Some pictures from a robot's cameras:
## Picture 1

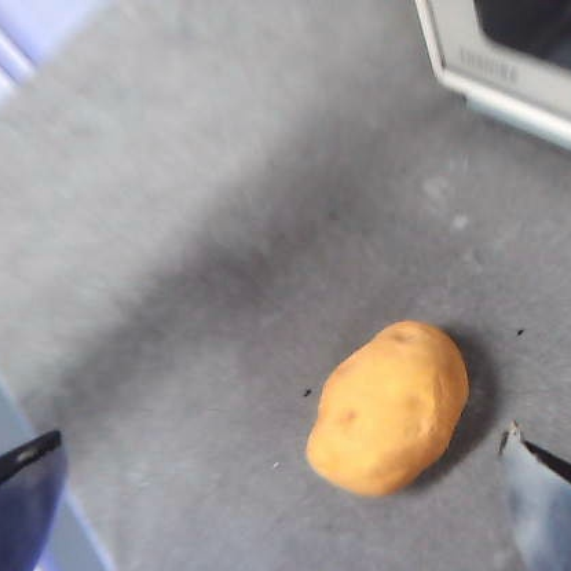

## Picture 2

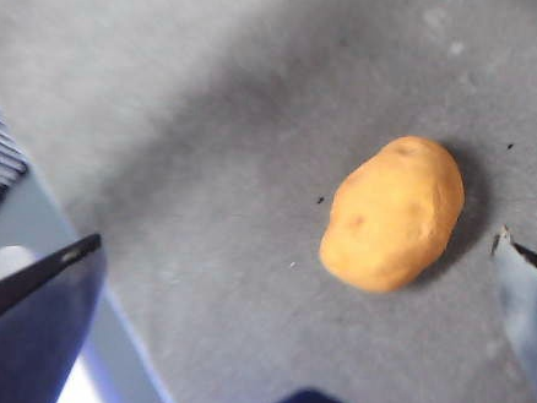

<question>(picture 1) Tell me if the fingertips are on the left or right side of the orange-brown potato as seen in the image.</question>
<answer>Left</answer>
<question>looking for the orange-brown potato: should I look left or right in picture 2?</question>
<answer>Right</answer>
